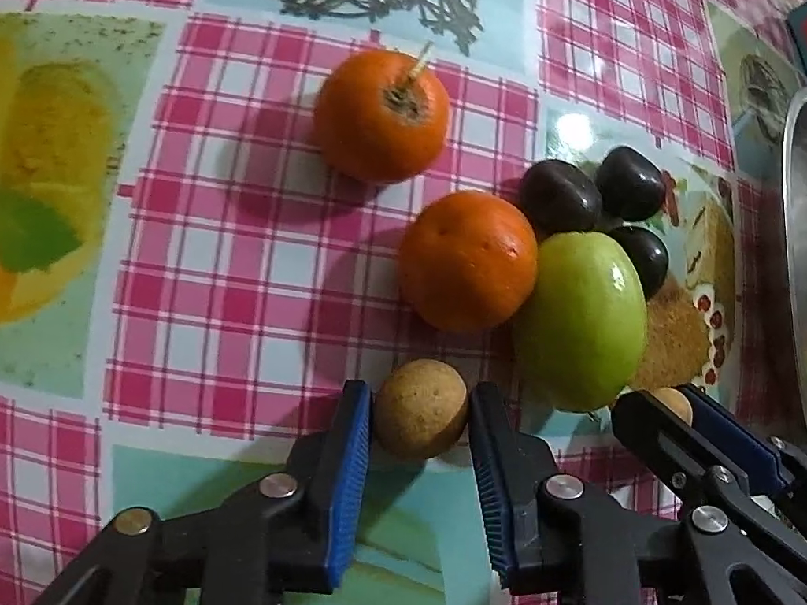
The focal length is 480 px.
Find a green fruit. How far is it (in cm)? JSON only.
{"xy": [579, 332], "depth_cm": 11.4}
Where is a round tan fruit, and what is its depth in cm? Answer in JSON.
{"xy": [421, 403], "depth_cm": 10.7}
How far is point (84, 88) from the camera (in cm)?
11.0
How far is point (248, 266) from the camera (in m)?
0.122
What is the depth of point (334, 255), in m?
0.130
